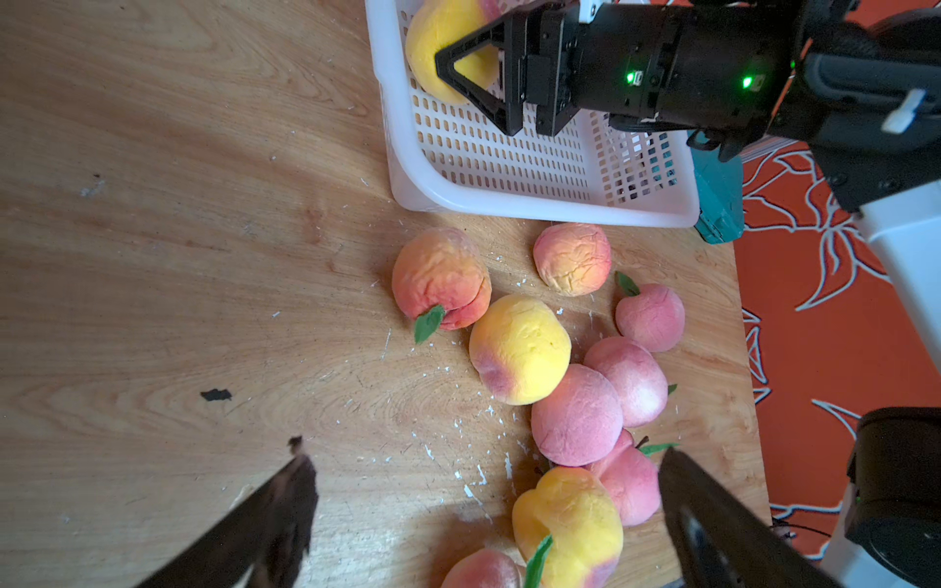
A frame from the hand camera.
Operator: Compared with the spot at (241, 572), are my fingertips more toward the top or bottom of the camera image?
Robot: The fingertips are closer to the top edge than the spot at (241, 572).
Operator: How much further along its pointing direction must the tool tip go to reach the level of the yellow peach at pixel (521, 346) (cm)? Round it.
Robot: Around 13 cm to go.
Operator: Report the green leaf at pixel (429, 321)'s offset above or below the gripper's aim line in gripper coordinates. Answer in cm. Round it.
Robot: The up/down offset of the green leaf at pixel (429, 321) from the tool axis, in the tool frame, is 4 cm down.
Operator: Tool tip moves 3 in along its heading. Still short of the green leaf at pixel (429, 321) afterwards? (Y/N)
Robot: Y
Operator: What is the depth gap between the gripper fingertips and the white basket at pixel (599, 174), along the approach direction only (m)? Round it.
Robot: 0.37 m from the fingertips.
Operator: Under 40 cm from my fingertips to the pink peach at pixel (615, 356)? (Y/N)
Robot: Y
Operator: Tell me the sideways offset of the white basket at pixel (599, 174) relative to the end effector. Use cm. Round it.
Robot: Roughly 16 cm right for the white basket at pixel (599, 174).
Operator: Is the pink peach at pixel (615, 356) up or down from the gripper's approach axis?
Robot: In gripper coordinates, pointing straight at the pink peach at pixel (615, 356) requires the gripper to move down.
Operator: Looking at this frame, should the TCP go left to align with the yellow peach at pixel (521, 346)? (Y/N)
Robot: N
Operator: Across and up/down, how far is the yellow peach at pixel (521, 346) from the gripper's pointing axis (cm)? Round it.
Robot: To line the gripper up with the yellow peach at pixel (521, 346) in its own frame, it should move 3 cm right and 5 cm down.
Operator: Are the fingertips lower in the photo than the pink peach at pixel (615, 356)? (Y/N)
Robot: Y.
